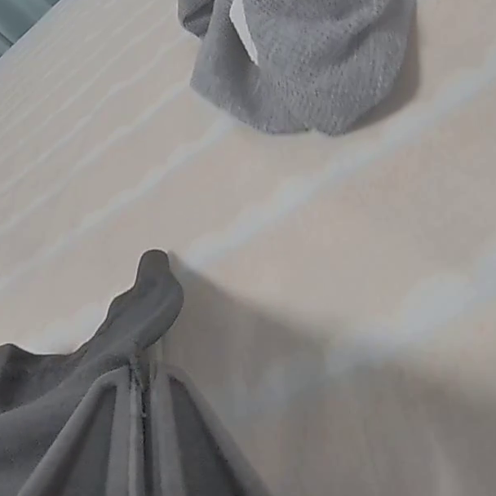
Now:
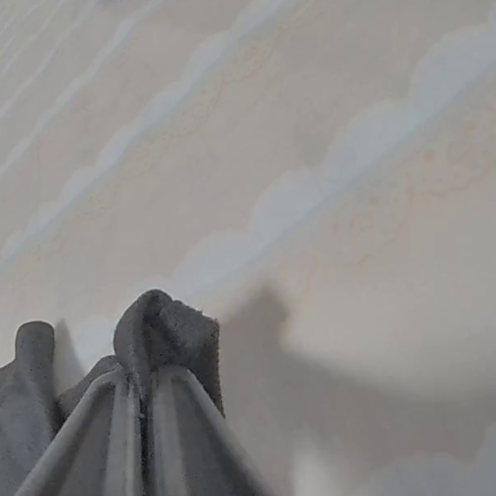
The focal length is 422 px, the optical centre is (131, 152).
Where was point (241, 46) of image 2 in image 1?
[481, 303]
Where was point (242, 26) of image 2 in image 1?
[481, 271]
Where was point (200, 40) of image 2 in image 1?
[417, 265]
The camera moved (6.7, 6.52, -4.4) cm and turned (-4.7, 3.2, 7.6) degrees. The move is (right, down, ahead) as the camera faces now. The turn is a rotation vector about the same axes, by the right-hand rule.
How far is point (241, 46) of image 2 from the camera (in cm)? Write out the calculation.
In image 1: (481, 303)
Lens distortion: too large to triangulate
Depth ≈ 15.9 cm
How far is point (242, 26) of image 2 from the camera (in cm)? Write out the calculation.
In image 1: (481, 271)
Lens distortion: too large to triangulate
Depth ≈ 16.4 cm
